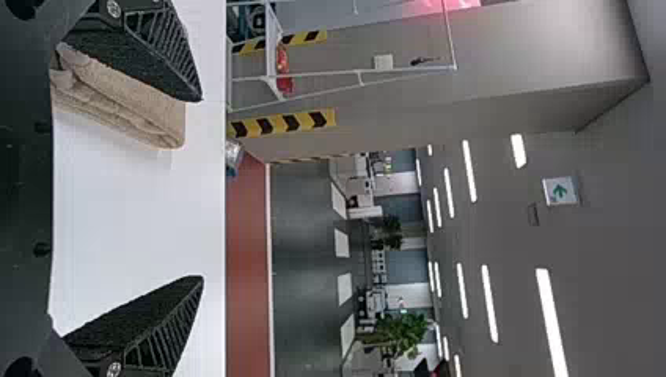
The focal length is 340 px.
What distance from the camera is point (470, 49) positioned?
87.07 inches

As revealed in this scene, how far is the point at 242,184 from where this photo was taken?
279.6cm

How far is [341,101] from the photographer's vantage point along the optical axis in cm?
228.8

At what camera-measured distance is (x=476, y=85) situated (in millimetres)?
2151

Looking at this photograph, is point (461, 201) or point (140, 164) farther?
point (461, 201)

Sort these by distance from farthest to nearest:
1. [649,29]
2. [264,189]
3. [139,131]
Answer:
[264,189]
[649,29]
[139,131]

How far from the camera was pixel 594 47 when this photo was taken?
81.80 inches

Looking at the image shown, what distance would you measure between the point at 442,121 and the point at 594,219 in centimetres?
146.6

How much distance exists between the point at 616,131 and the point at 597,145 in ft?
0.72

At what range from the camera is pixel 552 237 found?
11.137 feet

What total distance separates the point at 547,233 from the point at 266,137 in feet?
9.78

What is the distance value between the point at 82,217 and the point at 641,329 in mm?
3111

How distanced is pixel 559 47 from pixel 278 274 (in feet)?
9.57

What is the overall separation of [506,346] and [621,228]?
3508 millimetres

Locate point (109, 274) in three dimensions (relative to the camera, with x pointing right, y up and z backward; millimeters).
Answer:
(-237, -90, -350)

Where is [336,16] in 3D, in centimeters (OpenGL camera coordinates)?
(-0.9, 122.3, -243.5)

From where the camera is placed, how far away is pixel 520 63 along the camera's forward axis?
6.999ft

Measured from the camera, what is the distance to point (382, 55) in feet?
7.56

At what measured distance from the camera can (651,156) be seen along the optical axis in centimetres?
203.4

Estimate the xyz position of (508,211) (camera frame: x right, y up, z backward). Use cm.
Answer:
(230.5, -32.9, -460.7)

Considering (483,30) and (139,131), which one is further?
(483,30)

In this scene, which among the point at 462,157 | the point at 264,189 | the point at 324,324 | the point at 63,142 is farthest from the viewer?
the point at 462,157

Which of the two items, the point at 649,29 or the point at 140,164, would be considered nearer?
the point at 140,164
